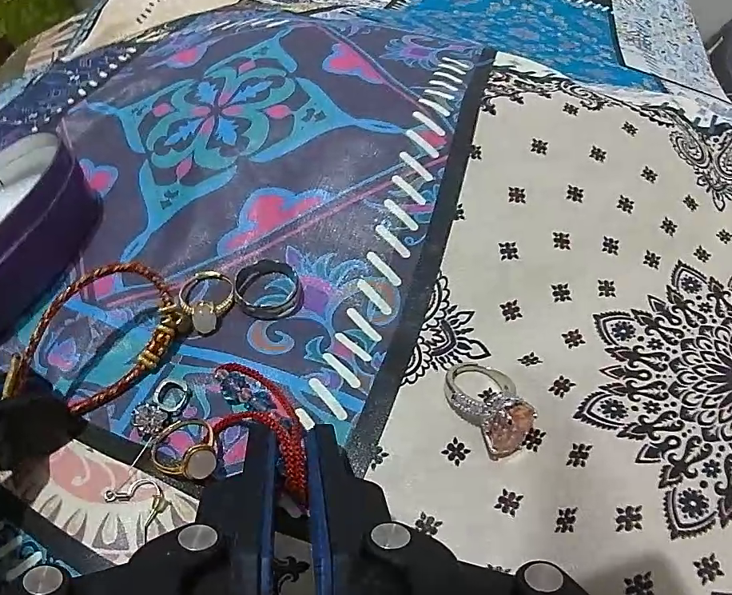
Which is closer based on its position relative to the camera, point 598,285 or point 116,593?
point 116,593

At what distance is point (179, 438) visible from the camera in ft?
0.409

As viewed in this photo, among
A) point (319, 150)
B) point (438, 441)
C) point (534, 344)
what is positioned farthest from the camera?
point (319, 150)

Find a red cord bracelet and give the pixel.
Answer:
(273, 421)

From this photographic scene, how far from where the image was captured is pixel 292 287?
0.520 ft

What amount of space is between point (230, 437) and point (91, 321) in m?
0.069

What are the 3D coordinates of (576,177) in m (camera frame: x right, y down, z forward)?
(0.079, -0.044, 0.167)

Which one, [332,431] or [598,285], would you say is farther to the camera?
[598,285]

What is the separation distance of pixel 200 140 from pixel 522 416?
16.1cm

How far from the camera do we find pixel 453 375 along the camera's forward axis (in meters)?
0.140

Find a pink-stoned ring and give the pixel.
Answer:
[489, 406]

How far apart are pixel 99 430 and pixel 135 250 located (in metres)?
0.071

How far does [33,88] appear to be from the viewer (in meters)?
0.249

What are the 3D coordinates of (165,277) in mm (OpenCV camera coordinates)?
(-69, -7, 161)

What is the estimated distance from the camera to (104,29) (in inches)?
16.98

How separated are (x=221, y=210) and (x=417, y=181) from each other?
71 millimetres

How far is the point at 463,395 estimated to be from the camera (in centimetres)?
13.5

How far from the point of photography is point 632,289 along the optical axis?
0.489ft

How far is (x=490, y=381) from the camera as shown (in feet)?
0.459
